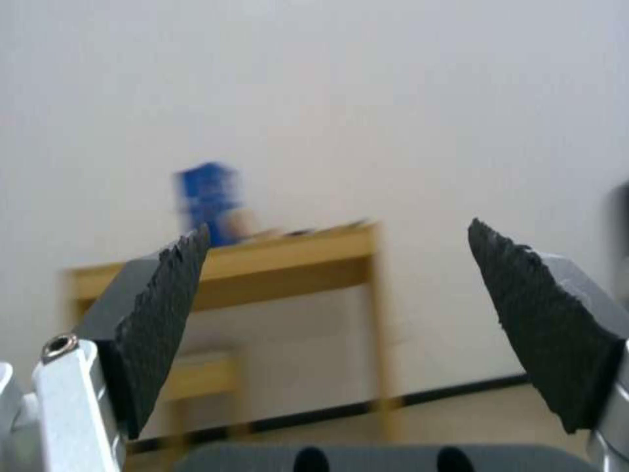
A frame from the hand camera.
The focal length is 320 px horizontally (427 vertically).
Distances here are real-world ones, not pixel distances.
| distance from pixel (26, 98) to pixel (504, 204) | 2.8 metres |
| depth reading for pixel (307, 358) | 1.9 metres |
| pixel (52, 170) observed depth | 1.8 metres |
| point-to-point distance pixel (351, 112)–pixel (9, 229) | 2.0 metres |
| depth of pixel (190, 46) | 1.8 metres |
